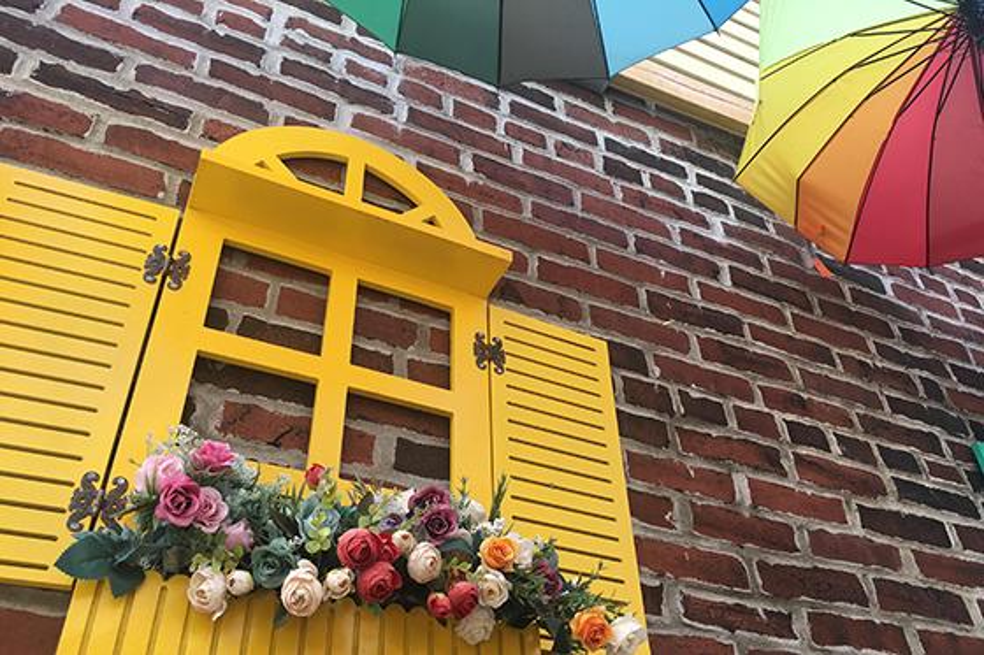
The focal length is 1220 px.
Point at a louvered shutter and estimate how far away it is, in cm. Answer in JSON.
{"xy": [564, 452], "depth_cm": 156.3}
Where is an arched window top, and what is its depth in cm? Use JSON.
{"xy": [350, 204], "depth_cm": 153.2}
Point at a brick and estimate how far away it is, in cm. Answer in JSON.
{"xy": [113, 95], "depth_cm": 158.1}
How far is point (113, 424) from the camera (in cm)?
131.3
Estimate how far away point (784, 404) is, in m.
1.846
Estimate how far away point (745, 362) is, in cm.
186.7
